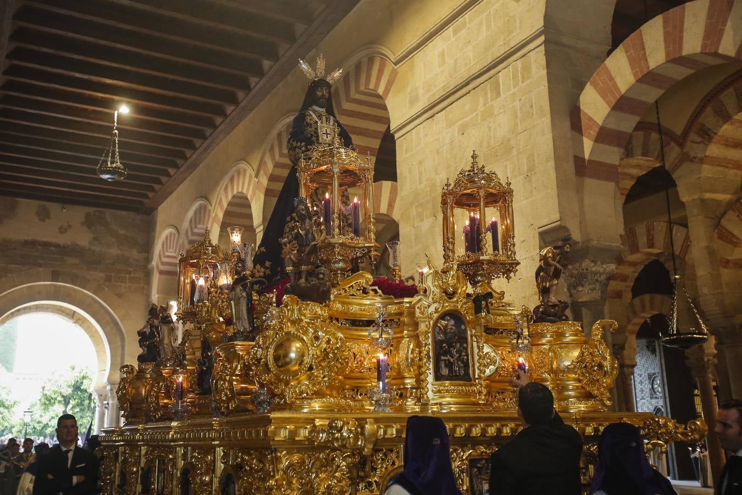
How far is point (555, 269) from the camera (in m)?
3.785
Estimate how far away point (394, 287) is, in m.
3.959
